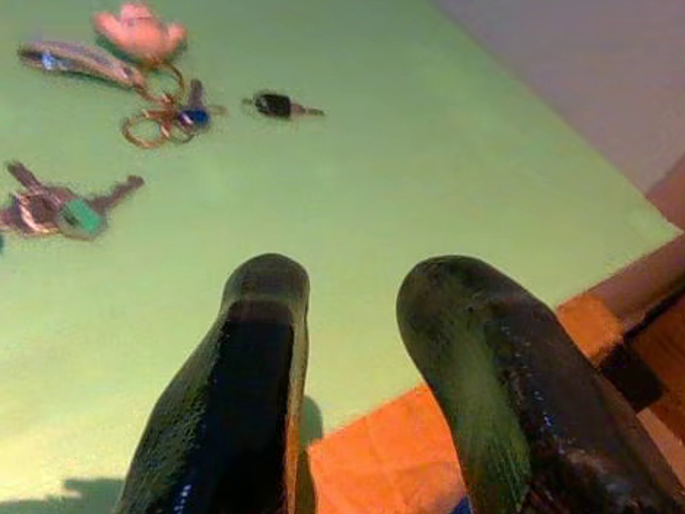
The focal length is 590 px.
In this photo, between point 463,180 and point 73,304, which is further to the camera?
point 463,180

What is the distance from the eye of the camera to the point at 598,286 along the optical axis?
0.328 meters

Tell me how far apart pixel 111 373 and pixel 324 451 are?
0.320 feet

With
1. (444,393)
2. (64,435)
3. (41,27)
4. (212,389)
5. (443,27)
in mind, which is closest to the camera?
(212,389)

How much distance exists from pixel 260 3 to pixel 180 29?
0.085 meters

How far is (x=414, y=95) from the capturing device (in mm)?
384

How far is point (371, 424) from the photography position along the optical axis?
0.904 feet

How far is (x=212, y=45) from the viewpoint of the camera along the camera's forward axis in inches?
14.02

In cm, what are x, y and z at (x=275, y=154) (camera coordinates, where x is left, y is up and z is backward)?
(3.6, 5.5, -31.6)

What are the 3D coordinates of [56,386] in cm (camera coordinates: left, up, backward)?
(10.5, -4.8, -21.4)

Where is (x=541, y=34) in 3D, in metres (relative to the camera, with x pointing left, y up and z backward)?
(-0.134, 0.151, -0.402)

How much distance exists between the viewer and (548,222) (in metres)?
0.343

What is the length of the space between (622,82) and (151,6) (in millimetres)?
297

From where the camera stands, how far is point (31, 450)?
0.656 ft

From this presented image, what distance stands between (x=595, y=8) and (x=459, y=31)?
0.365 ft

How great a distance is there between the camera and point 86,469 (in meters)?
0.201

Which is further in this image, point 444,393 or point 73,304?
point 73,304

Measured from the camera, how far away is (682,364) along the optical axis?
33.15 inches

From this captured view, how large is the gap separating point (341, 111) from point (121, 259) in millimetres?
162

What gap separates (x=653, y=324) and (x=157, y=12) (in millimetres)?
783

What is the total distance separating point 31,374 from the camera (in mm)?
214

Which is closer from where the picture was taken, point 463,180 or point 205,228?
point 205,228

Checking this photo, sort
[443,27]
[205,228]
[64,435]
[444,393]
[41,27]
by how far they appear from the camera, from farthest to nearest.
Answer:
[443,27], [41,27], [205,228], [64,435], [444,393]
